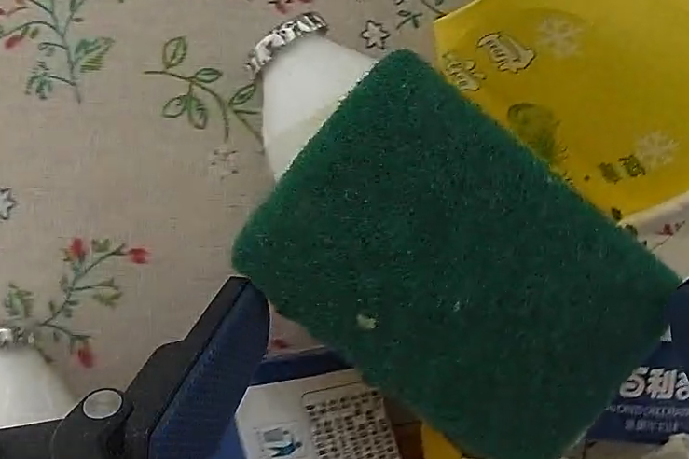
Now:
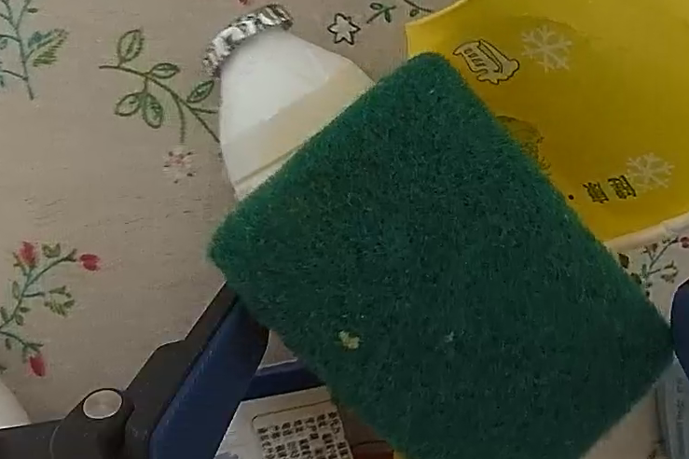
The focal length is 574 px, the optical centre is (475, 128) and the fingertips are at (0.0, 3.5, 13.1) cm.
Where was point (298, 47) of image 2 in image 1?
[334, 51]
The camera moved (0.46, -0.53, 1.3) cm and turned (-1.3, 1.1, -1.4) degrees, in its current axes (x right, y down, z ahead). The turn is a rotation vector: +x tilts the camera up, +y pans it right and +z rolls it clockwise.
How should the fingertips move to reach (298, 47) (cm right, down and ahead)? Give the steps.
Same point in image 1: (334, 51)
Lens distortion: too large to triangulate
Depth ≈ 13.6 cm
Right of the camera = (x − centre x) × depth / focal length = (298 − 475) × 13.6 / 574 = -4.2 cm
Down from the camera = (y − centre y) × depth / focal length = (47 − 128) × 13.6 / 574 = -1.9 cm
From the fingertips = (right, down, depth) − fingertips = (-4.2, -1.9, 13.6) − (0.0, 3.5, 13.1) = (-4.2, -5.4, 0.5) cm
Between the fingers? no
